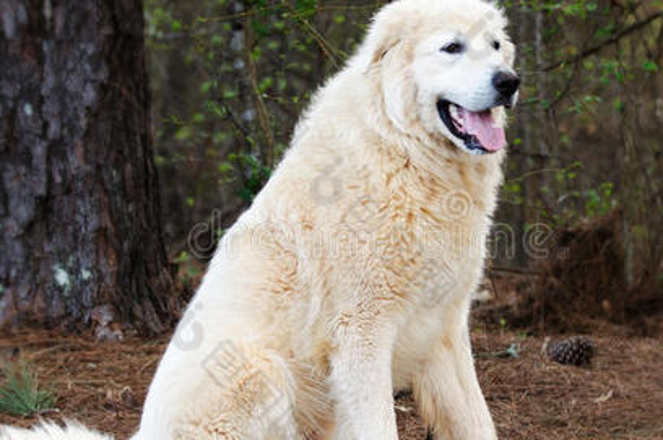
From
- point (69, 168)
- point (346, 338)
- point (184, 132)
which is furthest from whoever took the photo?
point (184, 132)

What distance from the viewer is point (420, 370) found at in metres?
3.64

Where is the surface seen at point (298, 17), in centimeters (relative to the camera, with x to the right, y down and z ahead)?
(-18, -114, 472)

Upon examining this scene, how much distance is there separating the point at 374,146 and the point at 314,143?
11.3 inches

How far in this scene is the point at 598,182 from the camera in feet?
23.7

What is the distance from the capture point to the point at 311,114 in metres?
3.75

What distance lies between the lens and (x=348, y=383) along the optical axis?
3.30m

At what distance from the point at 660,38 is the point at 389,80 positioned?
386cm

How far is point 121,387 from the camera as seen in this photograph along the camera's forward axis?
16.2ft

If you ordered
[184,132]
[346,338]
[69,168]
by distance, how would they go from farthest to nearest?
[184,132], [69,168], [346,338]

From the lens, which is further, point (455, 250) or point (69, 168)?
point (69, 168)

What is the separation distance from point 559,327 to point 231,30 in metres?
3.23

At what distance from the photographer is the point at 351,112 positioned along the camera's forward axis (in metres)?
3.57

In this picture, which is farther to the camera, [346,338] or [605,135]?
[605,135]

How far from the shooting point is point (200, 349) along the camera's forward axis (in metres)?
3.37

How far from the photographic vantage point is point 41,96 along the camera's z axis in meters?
5.73

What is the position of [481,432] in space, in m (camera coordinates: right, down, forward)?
(0.64, 0.91, 3.55)

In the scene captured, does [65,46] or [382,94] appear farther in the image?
[65,46]

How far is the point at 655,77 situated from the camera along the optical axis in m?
7.13

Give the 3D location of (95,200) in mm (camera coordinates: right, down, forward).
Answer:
(-1570, -130, 5669)

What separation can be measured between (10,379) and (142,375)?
0.78 m

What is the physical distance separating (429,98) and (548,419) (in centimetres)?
207

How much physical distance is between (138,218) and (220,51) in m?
1.57
